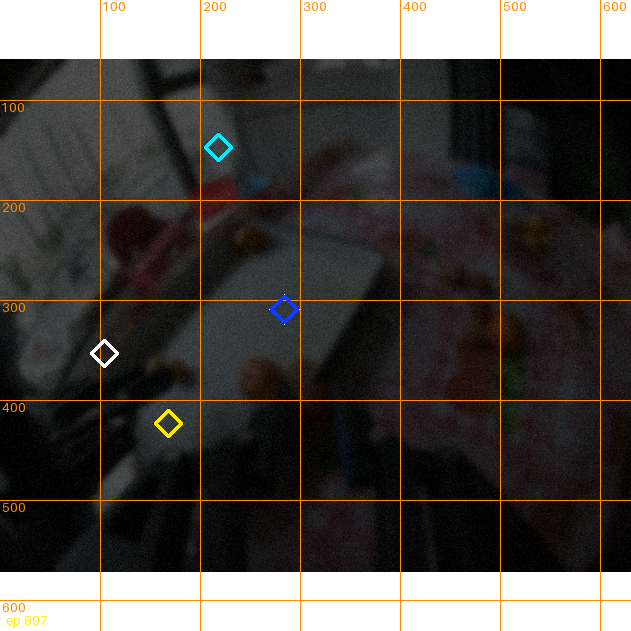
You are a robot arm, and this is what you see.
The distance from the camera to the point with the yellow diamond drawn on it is 195mm.
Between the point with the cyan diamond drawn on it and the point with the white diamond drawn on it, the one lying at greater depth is the point with the cyan diamond drawn on it.
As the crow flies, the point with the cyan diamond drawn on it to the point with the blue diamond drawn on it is 1996mm.
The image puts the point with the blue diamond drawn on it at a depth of 246mm.
